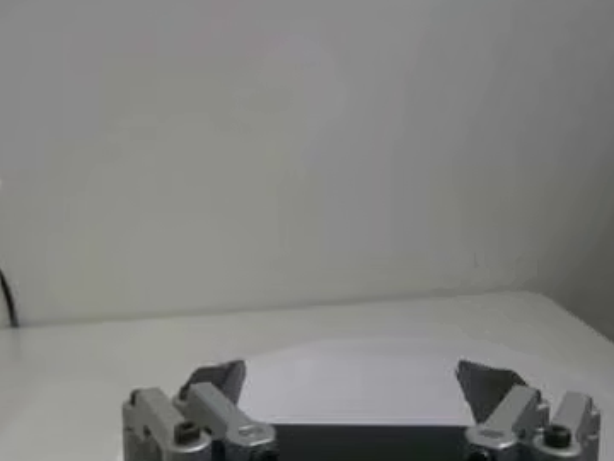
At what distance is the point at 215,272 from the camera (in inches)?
26.10

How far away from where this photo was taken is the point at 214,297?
66.9 cm

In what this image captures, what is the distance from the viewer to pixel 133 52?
61.8 centimetres

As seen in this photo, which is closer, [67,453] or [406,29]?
[67,453]

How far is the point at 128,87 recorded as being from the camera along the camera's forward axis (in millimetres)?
625

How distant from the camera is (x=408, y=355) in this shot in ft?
1.51

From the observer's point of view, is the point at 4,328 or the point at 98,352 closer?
the point at 98,352

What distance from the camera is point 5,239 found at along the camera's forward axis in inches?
25.88

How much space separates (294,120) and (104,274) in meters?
0.28

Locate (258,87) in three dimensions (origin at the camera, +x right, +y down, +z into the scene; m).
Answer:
(-0.053, -0.157, 0.622)

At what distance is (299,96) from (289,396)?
336mm

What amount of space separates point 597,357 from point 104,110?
1.843 ft

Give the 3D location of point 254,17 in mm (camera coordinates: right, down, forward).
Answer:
(-56, -229, 608)

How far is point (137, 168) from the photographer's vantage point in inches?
25.21

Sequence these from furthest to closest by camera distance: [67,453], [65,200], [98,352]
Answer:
[65,200] → [98,352] → [67,453]

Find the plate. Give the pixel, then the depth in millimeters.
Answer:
(338, 350), 465 millimeters

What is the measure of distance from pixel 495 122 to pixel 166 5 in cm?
38.4

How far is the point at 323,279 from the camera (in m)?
0.67
